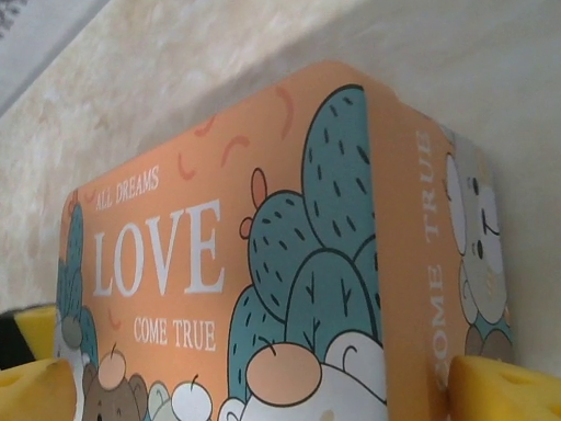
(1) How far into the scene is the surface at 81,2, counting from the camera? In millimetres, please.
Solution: 434 mm
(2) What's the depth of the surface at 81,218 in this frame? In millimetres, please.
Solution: 180 mm
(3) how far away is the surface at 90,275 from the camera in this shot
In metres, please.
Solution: 0.167 m
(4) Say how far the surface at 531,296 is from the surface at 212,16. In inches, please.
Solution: 8.9 in
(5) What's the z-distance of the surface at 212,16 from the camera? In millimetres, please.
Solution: 263 mm
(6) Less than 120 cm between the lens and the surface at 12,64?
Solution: Yes
